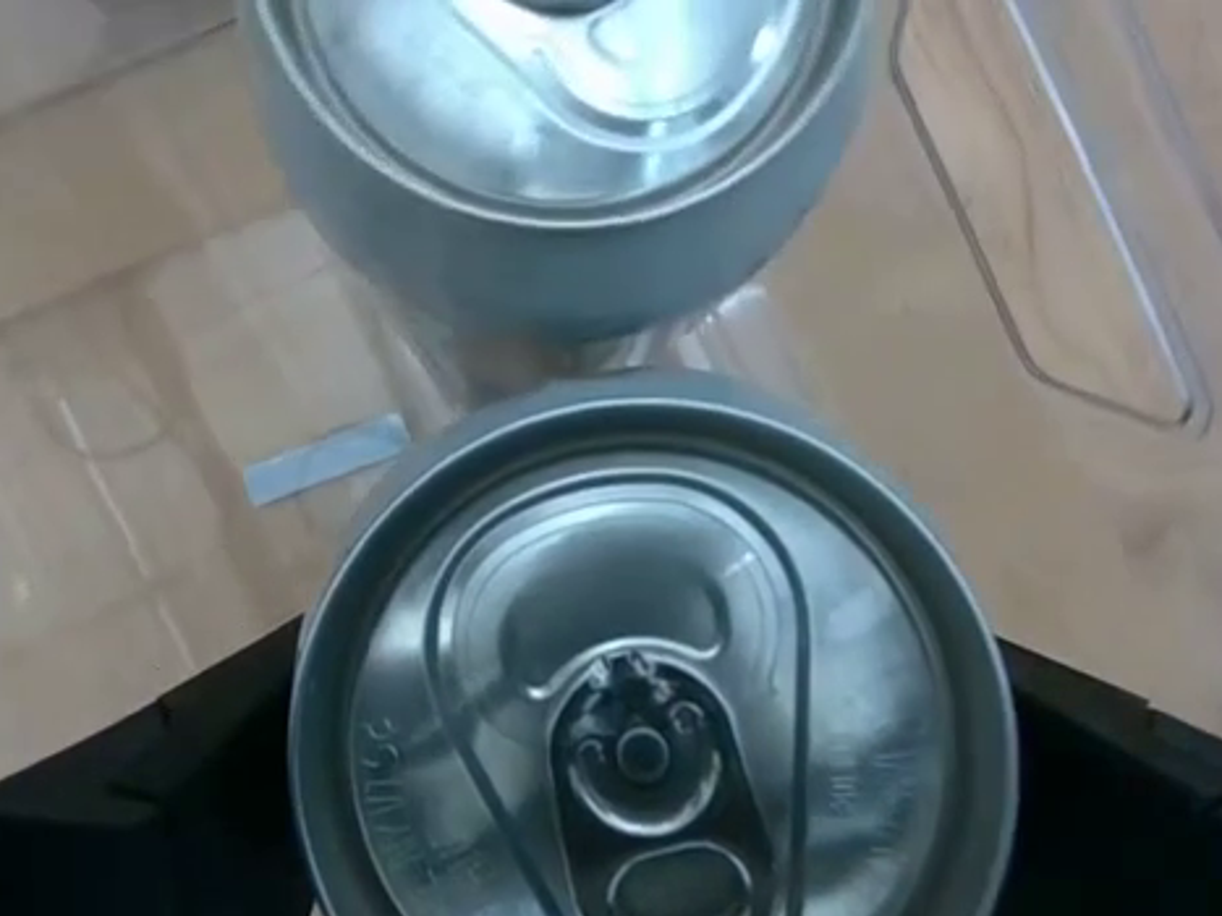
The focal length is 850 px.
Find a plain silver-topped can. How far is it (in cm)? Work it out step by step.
Pixel: (655, 707)
Edges: (302, 656), (998, 656)
Size in pixels = 998 - 302 = 696 px
Real size ≈ 5.8 cm
Distance = focal length * real size / size in pixels = 850 * 5.8 / 696 = 7.1 cm
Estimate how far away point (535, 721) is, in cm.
6.9
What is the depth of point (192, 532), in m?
0.195
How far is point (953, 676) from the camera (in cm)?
7.1
